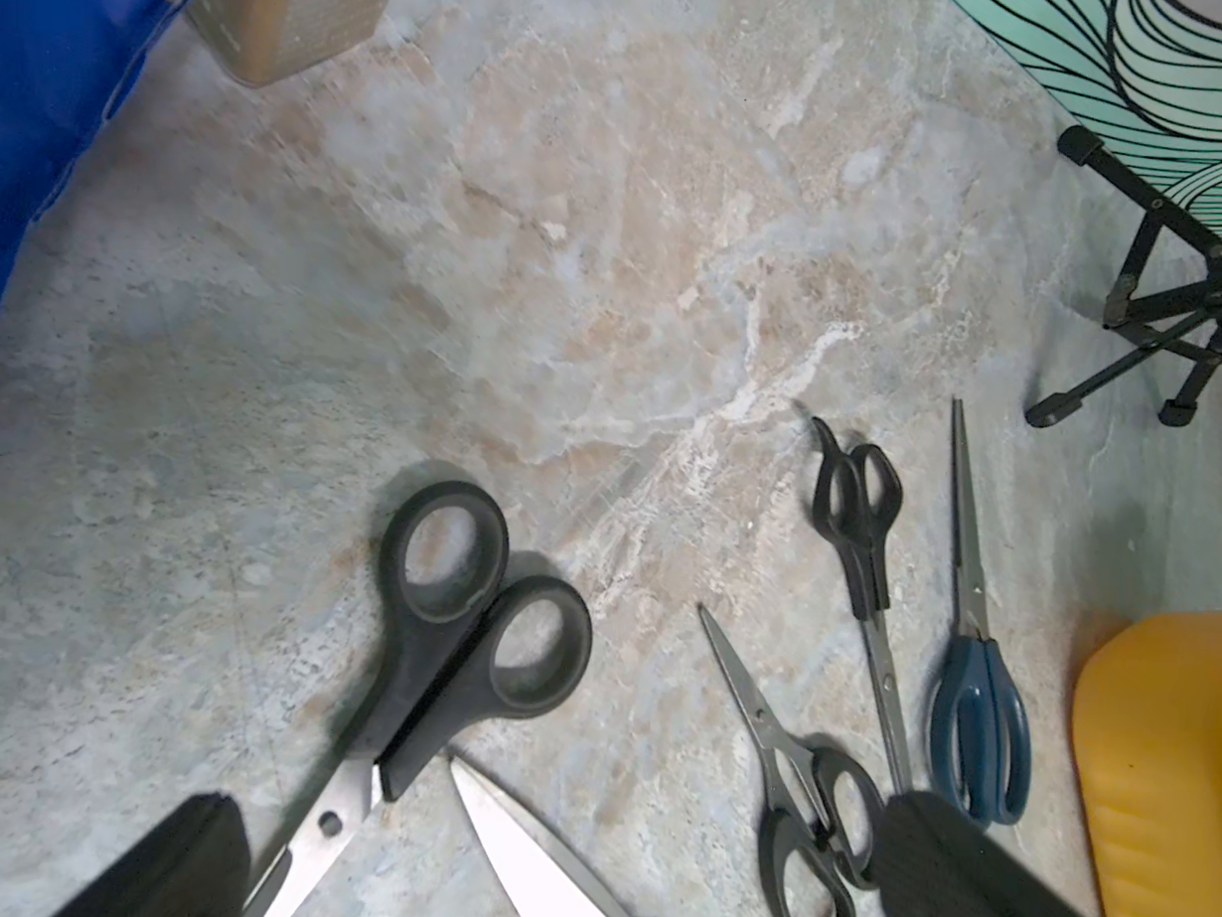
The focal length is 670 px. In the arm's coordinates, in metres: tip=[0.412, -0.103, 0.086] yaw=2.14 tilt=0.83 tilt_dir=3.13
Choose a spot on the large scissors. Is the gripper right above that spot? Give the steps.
Large scissors: pixel (445, 687)
Going straight down, the gripper lands at: (404, 736)
Gap right in the picture ≈ 0.010 m
Gap up in the picture ≈ 0.009 m
Picture right, in the arm's axes = (cos(yaw), sin(yaw)) = (cos(2.14), sin(2.14)) = (-0.539, 0.842)
Picture up, in the arm's axes = (-sin(yaw), cos(yaw)) = (-0.842, -0.539)
Move = gap right × picture right + gap up × picture up = 0.010 × (-0.539, 0.842) + 0.009 × (-0.842, -0.539) = (-0.013, 0.004) m
New position = tip + move = (0.412, -0.103) + (-0.013, 0.004) = (0.399, -0.099) m
Length of the move = √((-0.013)² + 0.004²) = 0.014 m
Lined up (within 0.02 m)? 0.014 < 0.02, so yes
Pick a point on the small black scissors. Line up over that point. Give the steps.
Small black scissors: pixel (809, 836)
Going straight down, the gripper lands at: (404, 736)
Gap right in the picture ≈ 0.145 m
Gap up in the picture ≈ -0.045 m
Picture right, in the arm's axes = (cos(yaw), sin(yaw)) = (cos(2.14), sin(2.14)) = (-0.539, 0.842)
Picture up, in the arm's axes = (-sin(yaw), cos(yaw)) = (-0.842, -0.539)
Move = gap right × picture right + gap up × picture up = 0.145 × (-0.539, 0.842) + (-0.045) × (-0.842, -0.539) = (-0.040, 0.146) m
New position = tip + move = (0.412, -0.103) + (-0.040, 0.146) = (0.372, 0.043) m
Length of the move = √((-0.040)² + 0.146²) = 0.151 m
Lined up before moving (within 0.02 m)? 0.151 ≥ 0.02, so no
